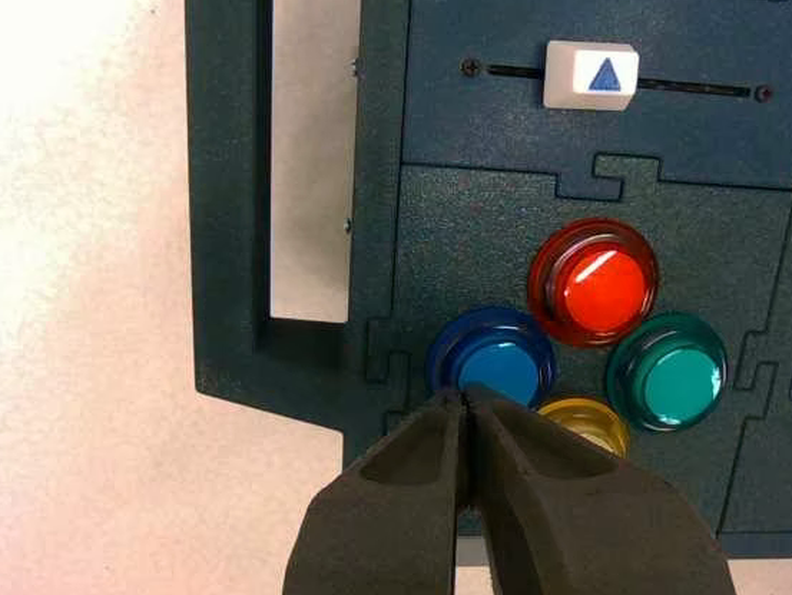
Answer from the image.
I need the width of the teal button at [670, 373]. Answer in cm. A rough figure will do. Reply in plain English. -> Width-wise, the teal button at [670, 373] comes in at 3 cm.
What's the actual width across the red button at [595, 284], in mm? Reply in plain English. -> Width-wise, the red button at [595, 284] comes in at 32 mm.
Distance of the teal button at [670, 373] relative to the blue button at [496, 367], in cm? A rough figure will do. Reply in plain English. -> As the crow flies, the blue button at [496, 367] to the teal button at [670, 373] is 5 cm.
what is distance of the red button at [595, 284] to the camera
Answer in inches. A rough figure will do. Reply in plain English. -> The camera is separated from the red button at [595, 284] by 6 in.
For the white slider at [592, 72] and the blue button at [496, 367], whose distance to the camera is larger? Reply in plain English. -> Given the white slider at [592, 72] and the blue button at [496, 367], the farther one from the lens is the blue button.
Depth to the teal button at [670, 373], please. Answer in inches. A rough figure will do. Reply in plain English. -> The depth of the teal button at [670, 373] is 6 in.
